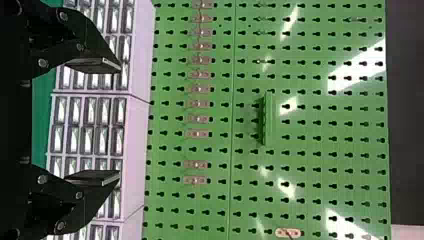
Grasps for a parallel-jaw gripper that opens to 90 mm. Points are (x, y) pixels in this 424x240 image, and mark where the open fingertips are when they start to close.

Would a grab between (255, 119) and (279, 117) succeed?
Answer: Yes

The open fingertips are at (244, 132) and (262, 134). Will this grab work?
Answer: No

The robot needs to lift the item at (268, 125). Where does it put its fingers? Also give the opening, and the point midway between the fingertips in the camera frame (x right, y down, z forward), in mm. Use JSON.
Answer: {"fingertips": [[259, 120], [276, 121]], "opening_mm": 50, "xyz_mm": [166, -3, 654]}

